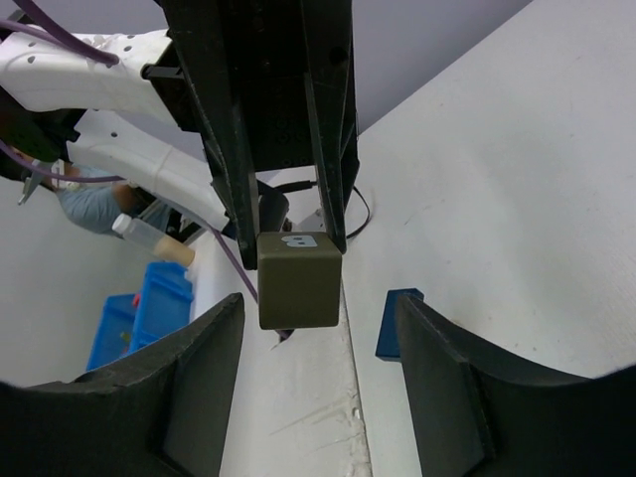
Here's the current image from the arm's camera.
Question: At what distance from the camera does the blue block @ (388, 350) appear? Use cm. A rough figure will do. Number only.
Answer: 31

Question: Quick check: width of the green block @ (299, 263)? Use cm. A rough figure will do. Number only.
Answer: 3

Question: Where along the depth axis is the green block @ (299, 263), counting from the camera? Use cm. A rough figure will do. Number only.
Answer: 13

